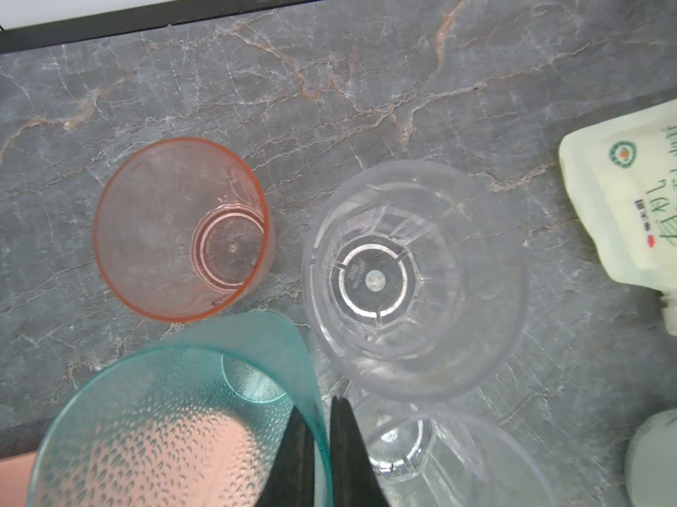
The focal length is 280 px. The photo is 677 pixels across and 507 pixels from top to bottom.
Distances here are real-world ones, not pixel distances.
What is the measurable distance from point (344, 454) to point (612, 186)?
0.236 m

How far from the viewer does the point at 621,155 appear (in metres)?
0.200

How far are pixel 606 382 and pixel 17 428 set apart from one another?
1.271 ft

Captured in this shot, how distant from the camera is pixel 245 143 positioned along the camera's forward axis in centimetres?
20.0

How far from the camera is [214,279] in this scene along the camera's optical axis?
18.8 cm

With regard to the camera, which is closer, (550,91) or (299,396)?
(299,396)

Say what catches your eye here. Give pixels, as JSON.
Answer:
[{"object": "teal glass", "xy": [168, 417]}, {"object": "faceted clear glass", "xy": [414, 281]}, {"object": "pink glass", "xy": [181, 226]}, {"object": "pouch", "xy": [661, 197]}]

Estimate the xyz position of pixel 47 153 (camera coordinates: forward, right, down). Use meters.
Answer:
(0.190, -0.210, -0.068)

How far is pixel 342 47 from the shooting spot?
212mm

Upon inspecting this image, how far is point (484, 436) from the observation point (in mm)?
191

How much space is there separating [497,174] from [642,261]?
102mm

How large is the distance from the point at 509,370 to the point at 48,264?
320 mm

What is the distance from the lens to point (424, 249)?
0.200 meters

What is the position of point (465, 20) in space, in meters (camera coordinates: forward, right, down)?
(0.220, 0.094, -0.165)

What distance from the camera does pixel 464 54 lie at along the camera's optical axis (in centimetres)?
21.7

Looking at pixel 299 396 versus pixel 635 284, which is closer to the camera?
pixel 299 396

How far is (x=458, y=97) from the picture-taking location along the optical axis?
21.3 centimetres
